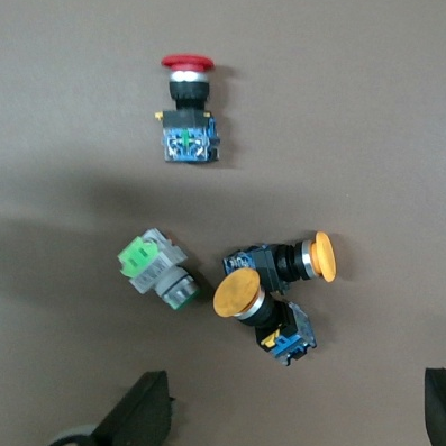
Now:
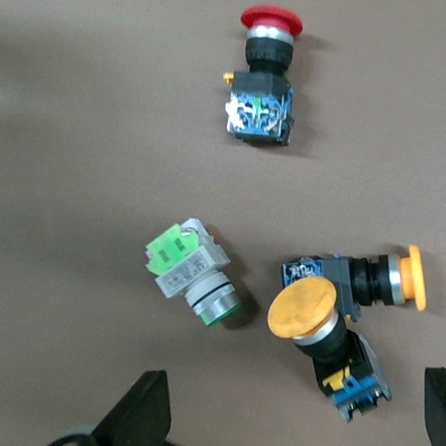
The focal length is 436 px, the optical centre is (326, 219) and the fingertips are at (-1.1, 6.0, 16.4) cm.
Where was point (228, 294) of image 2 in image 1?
[188, 284]
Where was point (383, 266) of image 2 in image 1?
[298, 252]
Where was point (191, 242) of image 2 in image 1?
[152, 249]
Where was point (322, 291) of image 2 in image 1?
[249, 280]
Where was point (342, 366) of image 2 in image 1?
[274, 329]
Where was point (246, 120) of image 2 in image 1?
[178, 149]
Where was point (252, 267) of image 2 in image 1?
[204, 260]
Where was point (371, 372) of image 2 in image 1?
[296, 331]
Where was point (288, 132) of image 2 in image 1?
[215, 151]
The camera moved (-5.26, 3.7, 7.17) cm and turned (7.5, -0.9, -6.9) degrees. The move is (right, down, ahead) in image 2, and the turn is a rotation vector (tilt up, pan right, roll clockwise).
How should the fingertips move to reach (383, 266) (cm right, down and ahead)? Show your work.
Same point in image 1: (298, 252)
Lens distortion: small
With the camera's turn undone = (298, 252) rotated by (-7.5, 0.9, 6.9) degrees = (297, 307)
Shift in x = 297 - 383 = -86 px
Pixels from centre = 297 - 326 = -29 px
Depth = (focal length × move right - pixels from centre × move ahead) / shift = (436 × (-5.26) - (-29) × 7.17) / (-86) = (-2293.36 - (-207.93)) / (-86) = -2085.43 / (-86) = 24.2 cm
Right of the camera = (x - centre x) × depth / focal length = (383 - 326) × 24.2 / 436 = 3.2 cm
Down from the camera = (y - centre y) × depth / focal length = (266 - 219) × 24.2 / 436 = 2.6 cm
Offset = (right, down, depth) - fingertips = (3.2, 2.6, 24.2) - (-1.1, 6.0, 16.4) = (4.3, -3.4, 7.8) cm
Would the fingertips close on that exact spot? no
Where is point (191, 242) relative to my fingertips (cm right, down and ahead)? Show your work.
Same point in image 1: (152, 249)
Lens distortion: small
With the camera's turn undone = (152, 249) rotated by (-7.5, 0.9, 6.9) degrees = (152, 286)
Shift in y = 286 - 242 = 44 px
Pixels from centre = 286 - 219 = 67 px
Depth = (focal length × move down - pixels from centre × move ahead) / shift = (436 × 3.7 - 67 × 7.17) / 44 = (1613.2 - 480.39) / 44 = 1132.81 / 44 = 25.7 cm
Right of the camera = (x - centre x) × depth / focal length = (191 - 326) × 25.7 / 436 = -8.0 cm
Down from the camera = (y - centre y) × depth / focal length = (242 - 219) × 25.7 / 436 = 1.4 cm
Offset = (right, down, depth) - fingertips = (-8.0, 1.4, 25.7) - (-1.1, 6.0, 16.4) = (-6.9, -4.6, 9.3) cm
Would the fingertips close on that exact spot? no
